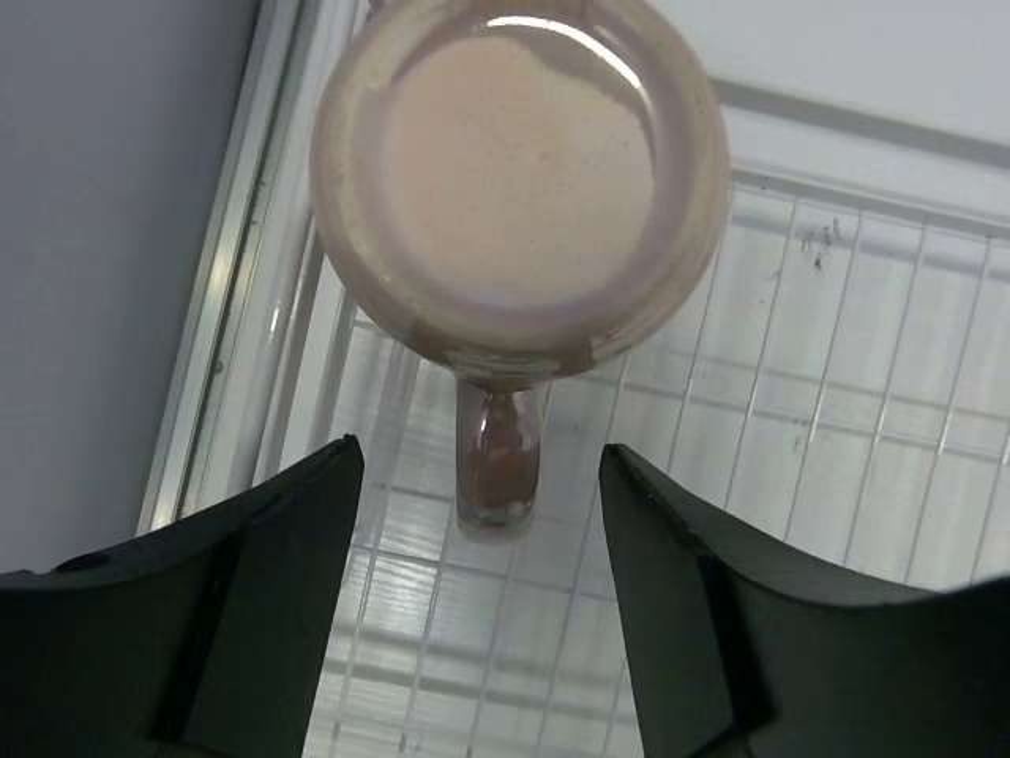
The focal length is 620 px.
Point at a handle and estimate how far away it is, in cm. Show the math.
Position in the image: (499, 425)
Edges: (456, 458), (539, 462)
Apparent span = √((539 − 456)² + (462 − 458)²) = 83 px
Actual span ≈ 1.9 cm
Depth = focal length × actual span / apparent span = 620 × 1.9 / 83 = 14.2 cm
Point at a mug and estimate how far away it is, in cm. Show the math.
Position in the image: (521, 158)
Edges: (365, 311), (724, 135)
Apparent span = √((724 − 365)² + (311 − 135)²) = 400 px
Actual span ≈ 7.8 cm
Depth = focal length × actual span / apparent span = 620 × 7.8 / 400 = 12.1 cm
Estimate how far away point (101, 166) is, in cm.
22.8
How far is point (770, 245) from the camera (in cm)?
28.4
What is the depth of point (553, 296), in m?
0.119
